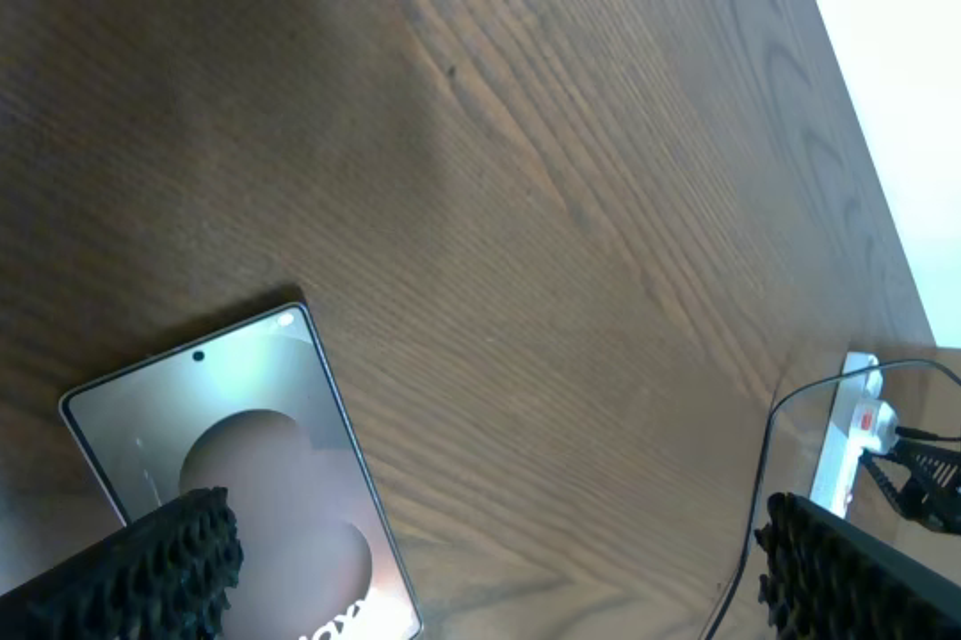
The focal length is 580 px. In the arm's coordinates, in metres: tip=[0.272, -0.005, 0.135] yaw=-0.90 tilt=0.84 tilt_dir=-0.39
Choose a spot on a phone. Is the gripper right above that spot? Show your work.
Phone: at (221, 415)
Spot straight below the gripper: (225, 396)
Offset right in the picture ≈ -0.001 m
Offset up in the picture ≈ -0.007 m
Picture right, in the arm's axes = (cos(yaw), sin(yaw)) = (cos(-0.90), sin(-0.90)) = (0.622, -0.783)
Picture up, in the arm's axes = (-sin(yaw), cos(yaw)) = (0.783, 0.622)
Move = offset right · picture right + offset up · picture up = -0.001 · (0.622, -0.783) + (-0.007) · (0.783, 0.622) = (-0.006, -0.004) m
Goal = tip + move = (0.272, -0.005) + (-0.006, -0.004) = (0.266, -0.009) m
Distance to move = √((-0.006)² + (-0.004)²) = 0.007 m
Lined up (within 0.02 m)? 0.007 < 0.02, so yes
